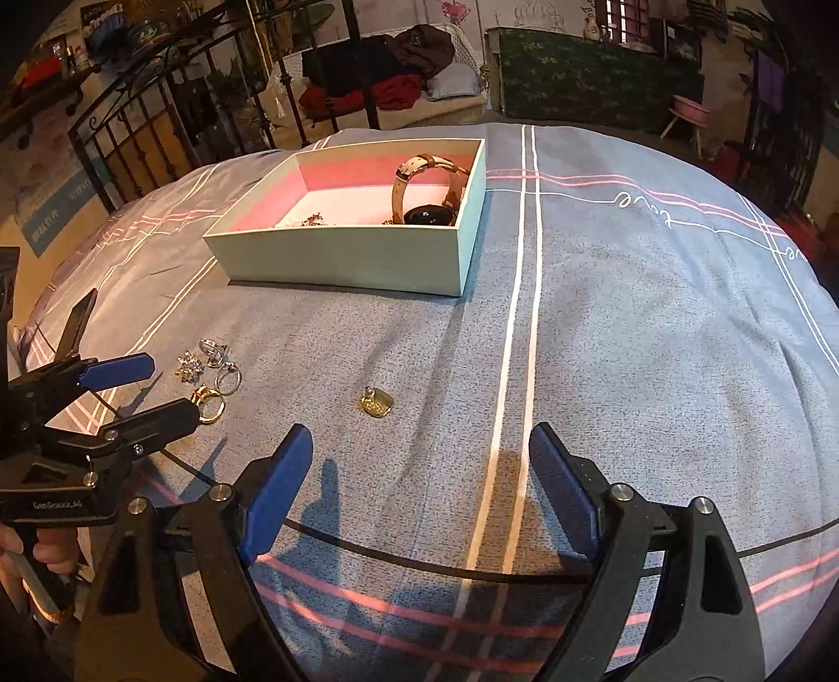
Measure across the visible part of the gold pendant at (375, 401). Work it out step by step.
True size ≈ 1.7 cm
Opposite edges: (361, 393), (390, 411)
Size in pixels = sqrt((390 - 361)^2 + (411 - 393)^2) = 34 px
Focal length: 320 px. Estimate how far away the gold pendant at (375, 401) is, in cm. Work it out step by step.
Distance = focal length * true size / size in pixels = 320 * 1.7 / 34 = 16.0 cm
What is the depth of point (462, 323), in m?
0.176
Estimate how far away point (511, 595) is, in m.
0.084
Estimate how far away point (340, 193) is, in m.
0.300
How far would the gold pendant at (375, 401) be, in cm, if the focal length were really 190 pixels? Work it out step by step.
Distance = focal length * true size / size in pixels = 190 * 1.7 / 34 = 9.5 cm
